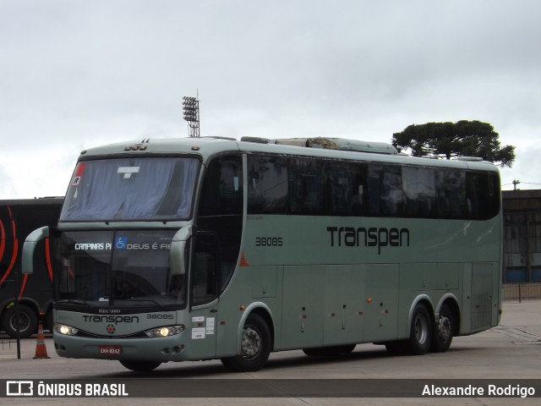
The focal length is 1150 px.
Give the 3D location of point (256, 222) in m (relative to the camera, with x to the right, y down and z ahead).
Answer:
(-0.25, 0.35, 20.45)

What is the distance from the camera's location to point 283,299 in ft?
69.7

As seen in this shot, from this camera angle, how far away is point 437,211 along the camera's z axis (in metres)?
25.7

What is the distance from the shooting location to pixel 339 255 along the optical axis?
74.8 feet

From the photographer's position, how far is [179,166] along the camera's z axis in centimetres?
1933

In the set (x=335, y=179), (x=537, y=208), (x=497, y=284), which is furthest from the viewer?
(x=537, y=208)

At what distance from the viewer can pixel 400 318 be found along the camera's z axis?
80.6ft

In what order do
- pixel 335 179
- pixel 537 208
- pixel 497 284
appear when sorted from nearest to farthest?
pixel 335 179, pixel 497 284, pixel 537 208

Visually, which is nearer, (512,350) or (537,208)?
(512,350)

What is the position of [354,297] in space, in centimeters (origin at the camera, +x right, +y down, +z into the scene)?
(170, 190, 2322)

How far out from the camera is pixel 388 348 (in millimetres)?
25656

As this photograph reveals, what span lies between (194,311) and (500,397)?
219 inches

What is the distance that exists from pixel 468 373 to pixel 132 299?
5864mm

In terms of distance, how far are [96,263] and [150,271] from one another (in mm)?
998

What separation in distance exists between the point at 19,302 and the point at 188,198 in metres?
17.0

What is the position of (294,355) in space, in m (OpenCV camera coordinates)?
(0.55, 3.45, 26.03)

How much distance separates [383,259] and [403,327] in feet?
5.60

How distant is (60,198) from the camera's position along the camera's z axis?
34.9 m

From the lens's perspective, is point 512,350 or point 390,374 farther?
point 512,350

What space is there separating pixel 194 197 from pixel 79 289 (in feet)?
8.20

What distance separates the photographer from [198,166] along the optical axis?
63.2ft

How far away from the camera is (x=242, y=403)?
48.9ft
